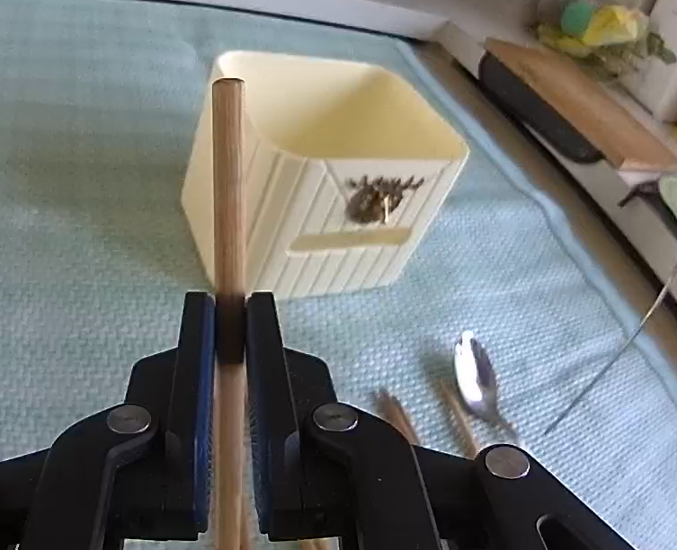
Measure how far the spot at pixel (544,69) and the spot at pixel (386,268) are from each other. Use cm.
Estimated: 55.6 cm.
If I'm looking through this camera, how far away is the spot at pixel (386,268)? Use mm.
Estimated at 419 mm.
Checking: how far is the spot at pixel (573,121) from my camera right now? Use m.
0.691 m from the camera.
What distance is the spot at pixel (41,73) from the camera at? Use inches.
Roughly 18.5 in from the viewpoint.
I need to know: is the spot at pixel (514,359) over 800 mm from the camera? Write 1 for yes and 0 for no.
0
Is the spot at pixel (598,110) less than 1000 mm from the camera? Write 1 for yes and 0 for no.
1
